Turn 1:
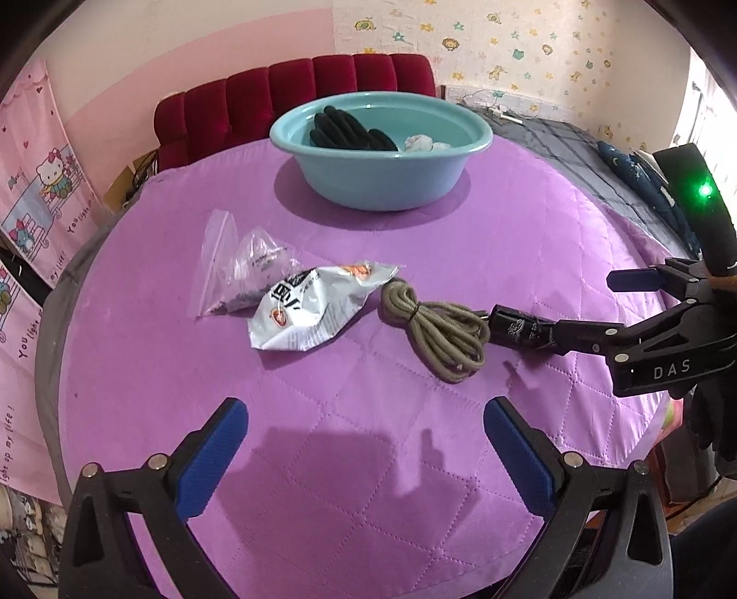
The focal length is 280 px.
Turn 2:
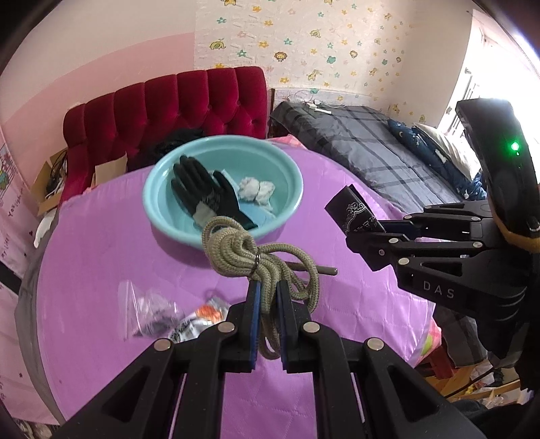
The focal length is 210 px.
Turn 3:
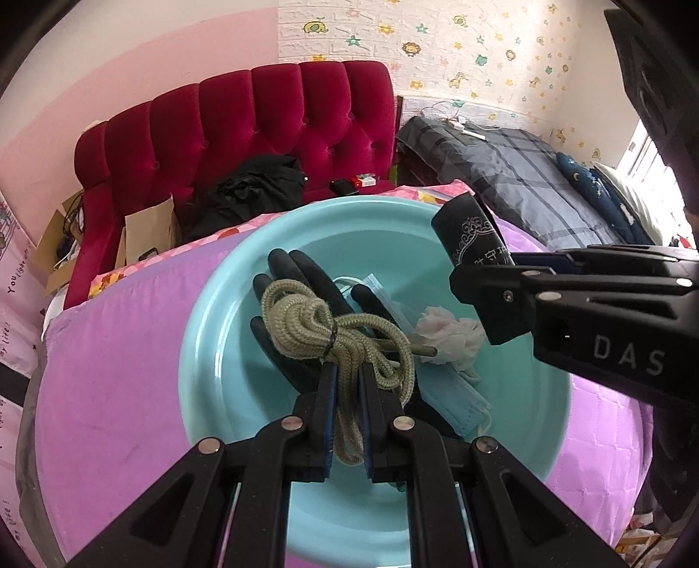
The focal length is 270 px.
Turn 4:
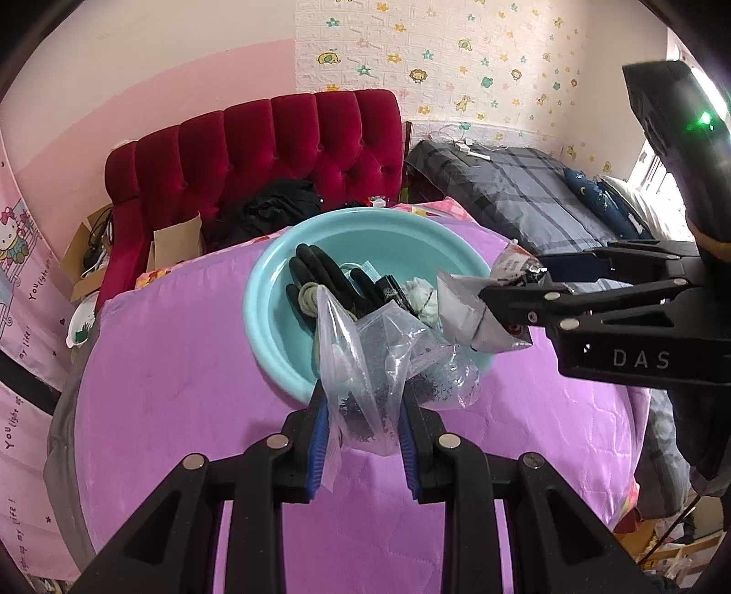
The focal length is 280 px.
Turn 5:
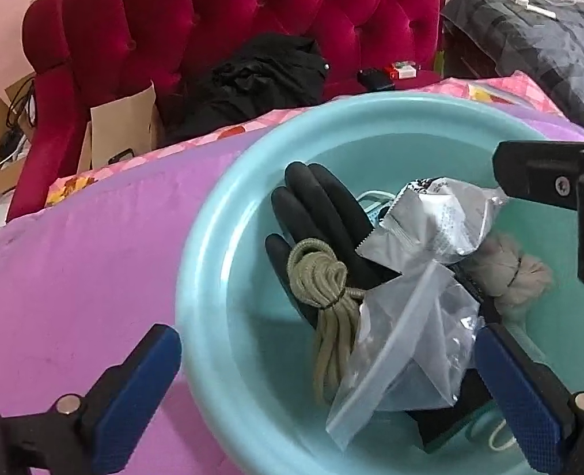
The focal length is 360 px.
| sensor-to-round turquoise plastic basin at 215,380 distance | 6.0 in |
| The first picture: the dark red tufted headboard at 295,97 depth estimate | 34.1 in |
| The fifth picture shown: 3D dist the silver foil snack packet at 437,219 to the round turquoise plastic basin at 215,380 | 5.4 in |
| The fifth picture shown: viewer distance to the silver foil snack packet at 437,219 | 6.8 in |
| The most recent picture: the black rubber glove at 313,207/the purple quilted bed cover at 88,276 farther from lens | the purple quilted bed cover |
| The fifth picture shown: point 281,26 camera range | 33.4 in |
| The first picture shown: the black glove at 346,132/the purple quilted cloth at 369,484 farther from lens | the black glove |
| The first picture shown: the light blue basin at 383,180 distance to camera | 9.8 in |
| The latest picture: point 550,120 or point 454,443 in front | point 454,443 |
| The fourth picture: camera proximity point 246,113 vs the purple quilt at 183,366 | the purple quilt at 183,366 |
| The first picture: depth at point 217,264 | 8.5 in |
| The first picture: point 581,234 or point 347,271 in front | point 347,271 |
